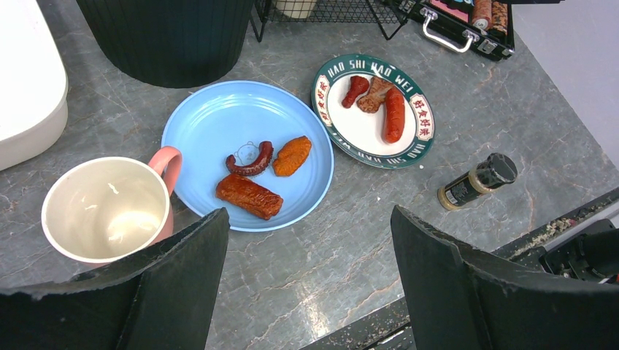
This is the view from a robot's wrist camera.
[request] Are the jaws located left of the bin located at 167,36 in this frame?
(1) Yes
(2) No
[reply] 2
[request] Down or up in the picture: which way must the bin located at 167,36 go to end up at the bottle located at 478,181?
(1) down
(2) up
[reply] 1
[request] gripper close to the bottle located at 478,181: should it move right or left to back off?
(1) left
(2) right
[reply] 1
